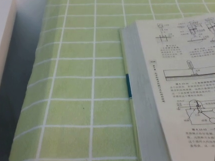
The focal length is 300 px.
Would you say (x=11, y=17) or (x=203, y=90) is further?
(x=11, y=17)

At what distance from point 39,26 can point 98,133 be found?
367 millimetres

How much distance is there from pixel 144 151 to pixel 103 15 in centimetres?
27.4

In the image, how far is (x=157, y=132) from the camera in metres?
0.297

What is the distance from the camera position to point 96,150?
0.970 feet

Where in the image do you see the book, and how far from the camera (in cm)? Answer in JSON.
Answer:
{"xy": [199, 82], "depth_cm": 34.2}

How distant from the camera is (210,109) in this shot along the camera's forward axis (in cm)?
31.0

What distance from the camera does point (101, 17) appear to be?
0.496m

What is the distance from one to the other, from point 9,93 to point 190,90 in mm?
509

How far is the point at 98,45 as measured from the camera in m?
0.432

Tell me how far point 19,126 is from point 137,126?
0.405 feet

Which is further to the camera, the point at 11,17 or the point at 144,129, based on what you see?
the point at 11,17

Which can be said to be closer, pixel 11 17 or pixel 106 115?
pixel 106 115

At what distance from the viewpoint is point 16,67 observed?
26.77 inches

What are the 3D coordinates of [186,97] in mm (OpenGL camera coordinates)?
(85, -19, -324)

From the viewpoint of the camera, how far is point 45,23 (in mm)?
482

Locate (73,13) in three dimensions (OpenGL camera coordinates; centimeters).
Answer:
(-5.6, 11.2, -50.5)

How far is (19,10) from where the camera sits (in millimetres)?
593
